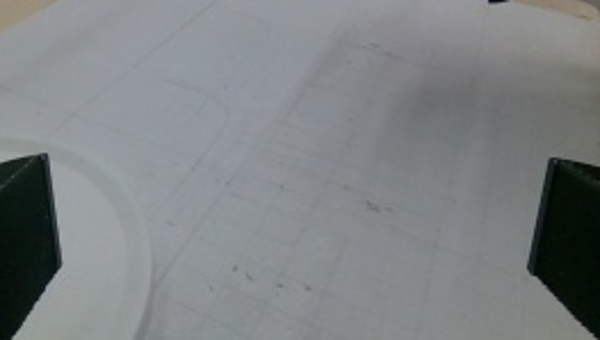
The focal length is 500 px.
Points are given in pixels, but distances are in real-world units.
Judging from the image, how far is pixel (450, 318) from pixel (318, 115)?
Approx. 17.0 centimeters.
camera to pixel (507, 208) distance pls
Approx. 32.4 centimeters.
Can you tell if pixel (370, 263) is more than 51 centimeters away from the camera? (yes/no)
No.
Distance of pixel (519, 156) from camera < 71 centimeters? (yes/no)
Yes.
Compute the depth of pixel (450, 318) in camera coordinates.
Approx. 25.8 centimeters.
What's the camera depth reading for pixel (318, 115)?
Approx. 36.9 centimeters.
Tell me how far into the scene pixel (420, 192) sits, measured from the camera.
Approx. 32.3 centimeters.
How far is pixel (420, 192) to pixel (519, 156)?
Approx. 9.1 centimeters.
